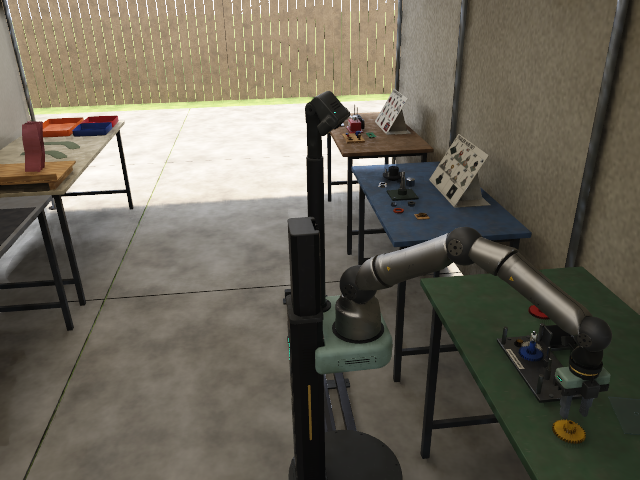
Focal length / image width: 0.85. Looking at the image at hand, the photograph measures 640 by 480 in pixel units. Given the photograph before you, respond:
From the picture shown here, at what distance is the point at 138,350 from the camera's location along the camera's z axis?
3.08 meters

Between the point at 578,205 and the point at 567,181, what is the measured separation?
179mm

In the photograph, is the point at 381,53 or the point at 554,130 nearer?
the point at 554,130

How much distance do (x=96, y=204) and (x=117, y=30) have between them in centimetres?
493.7

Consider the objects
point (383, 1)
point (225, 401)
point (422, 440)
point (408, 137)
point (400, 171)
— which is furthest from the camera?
point (383, 1)

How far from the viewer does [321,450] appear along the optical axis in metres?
1.85

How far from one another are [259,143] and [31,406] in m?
4.77

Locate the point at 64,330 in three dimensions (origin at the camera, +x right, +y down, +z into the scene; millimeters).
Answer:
(-1530, 542, 3272)

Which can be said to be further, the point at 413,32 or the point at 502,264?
the point at 413,32

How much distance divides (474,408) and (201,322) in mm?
1651

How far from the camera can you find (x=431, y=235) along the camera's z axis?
246.5 centimetres

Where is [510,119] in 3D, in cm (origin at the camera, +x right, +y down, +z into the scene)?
(98.9, -62.6, 283.6)

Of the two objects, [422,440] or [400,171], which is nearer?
[422,440]

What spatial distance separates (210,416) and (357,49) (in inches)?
316.26

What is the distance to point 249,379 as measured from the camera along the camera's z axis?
2841mm

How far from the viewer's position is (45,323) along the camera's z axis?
3.34m

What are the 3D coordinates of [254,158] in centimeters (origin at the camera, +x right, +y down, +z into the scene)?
(-76.4, -95.0, 636.9)

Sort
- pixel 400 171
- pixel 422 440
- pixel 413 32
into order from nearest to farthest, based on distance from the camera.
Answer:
pixel 422 440 → pixel 400 171 → pixel 413 32

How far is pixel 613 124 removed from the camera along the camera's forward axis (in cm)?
201.9

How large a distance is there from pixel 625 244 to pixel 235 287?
2415mm

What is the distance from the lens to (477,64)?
3206mm

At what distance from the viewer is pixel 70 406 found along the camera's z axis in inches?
105.61

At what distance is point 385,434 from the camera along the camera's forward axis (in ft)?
8.14
